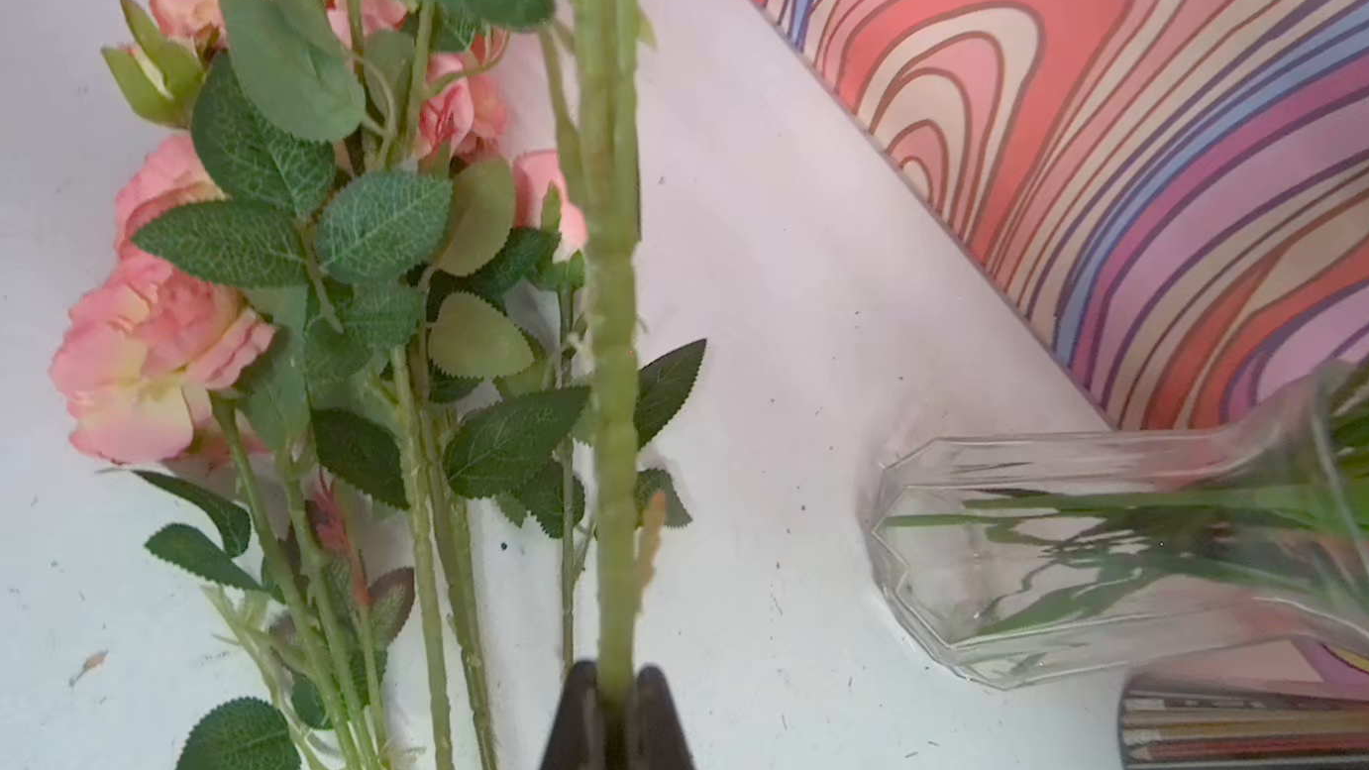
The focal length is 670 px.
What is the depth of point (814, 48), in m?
0.480
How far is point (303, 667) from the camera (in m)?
0.211
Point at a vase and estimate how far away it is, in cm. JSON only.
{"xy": [1060, 551], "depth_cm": 27.1}
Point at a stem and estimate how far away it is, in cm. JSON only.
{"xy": [419, 473], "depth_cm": 22.4}
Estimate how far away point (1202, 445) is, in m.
0.236
